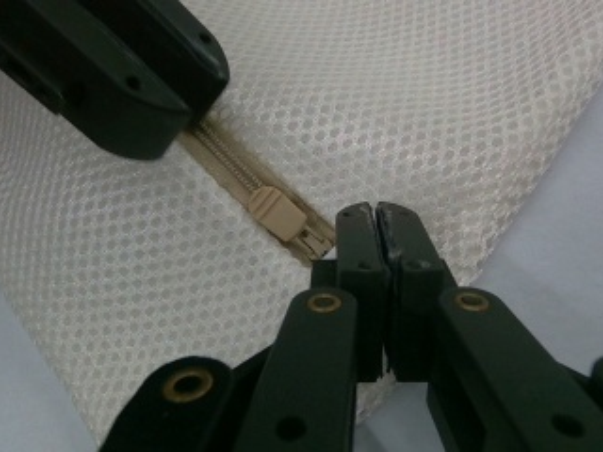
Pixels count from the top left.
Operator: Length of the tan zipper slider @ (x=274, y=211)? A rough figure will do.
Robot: 1 in
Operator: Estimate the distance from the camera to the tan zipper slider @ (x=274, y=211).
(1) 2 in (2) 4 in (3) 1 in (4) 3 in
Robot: (2) 4 in
